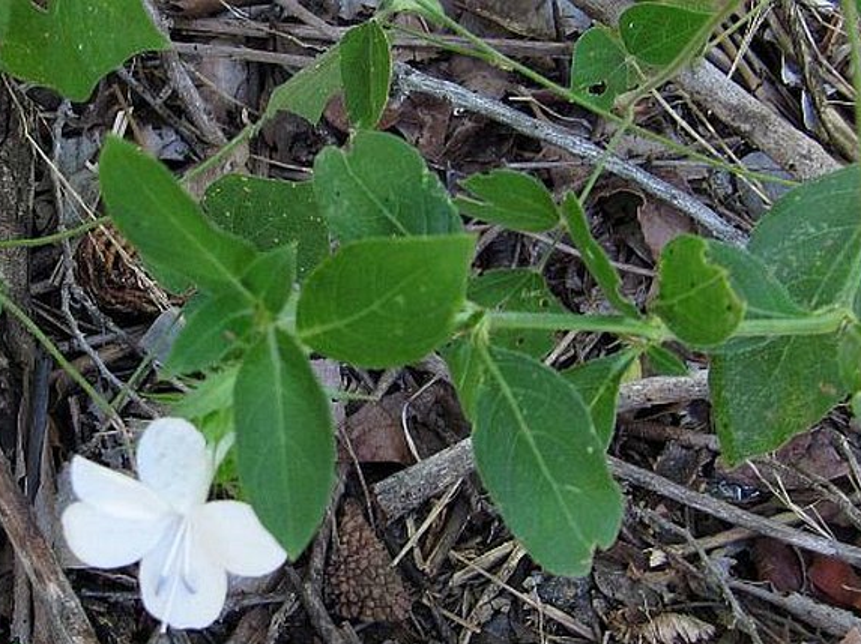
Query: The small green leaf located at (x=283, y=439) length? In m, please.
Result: around 0.041 meters
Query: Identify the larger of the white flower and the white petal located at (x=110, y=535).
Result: my pick is the white flower
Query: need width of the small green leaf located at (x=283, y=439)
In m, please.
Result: Looks like 0.017 meters.
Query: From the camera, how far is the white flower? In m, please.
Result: It's about 0.350 meters away.
